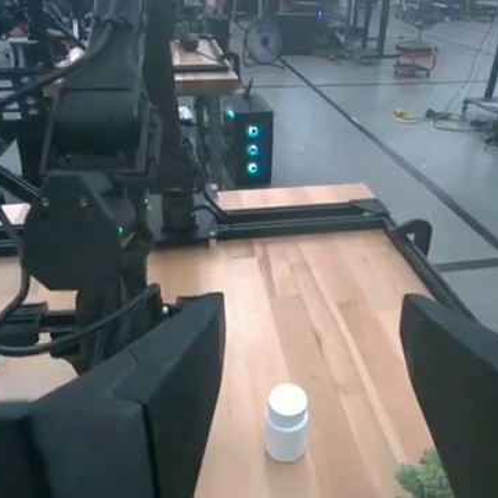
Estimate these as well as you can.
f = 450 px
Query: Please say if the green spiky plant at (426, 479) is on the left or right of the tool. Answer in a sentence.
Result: The side of the gripper that the green spiky plant at (426, 479) is on is the right.
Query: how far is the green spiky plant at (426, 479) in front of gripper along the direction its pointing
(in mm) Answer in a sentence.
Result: In the gripper's forward direction, the gap from the tips to the green spiky plant at (426, 479) measures 145 millimetres.
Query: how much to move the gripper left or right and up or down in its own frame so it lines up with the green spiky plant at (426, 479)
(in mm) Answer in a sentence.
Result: The in-plane displacement from the gripper axis to the green spiky plant at (426, 479) amounts to 103 millimetres right and 216 millimetres down.
